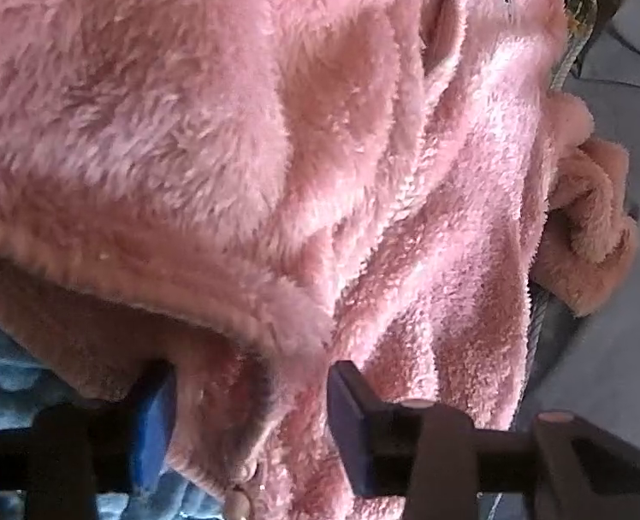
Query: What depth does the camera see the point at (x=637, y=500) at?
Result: approx. 2.8 in
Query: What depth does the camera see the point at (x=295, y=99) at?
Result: approx. 6.7 in
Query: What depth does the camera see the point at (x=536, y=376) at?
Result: approx. 22.3 in
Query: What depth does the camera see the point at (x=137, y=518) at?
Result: approx. 6.8 in
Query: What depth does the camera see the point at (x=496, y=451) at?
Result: approx. 3.6 in
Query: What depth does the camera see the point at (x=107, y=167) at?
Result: approx. 4.4 in
